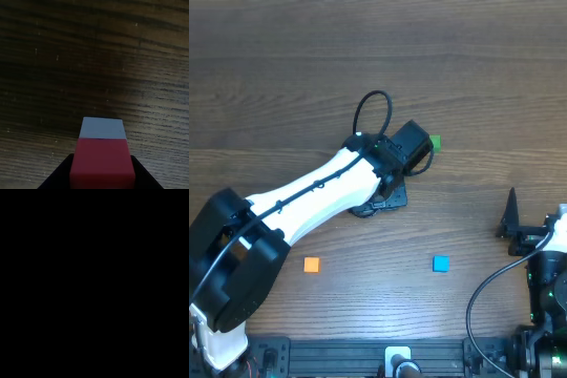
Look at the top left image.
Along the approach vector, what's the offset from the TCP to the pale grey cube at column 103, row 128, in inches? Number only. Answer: 0.6
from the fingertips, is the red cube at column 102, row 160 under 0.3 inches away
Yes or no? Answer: no
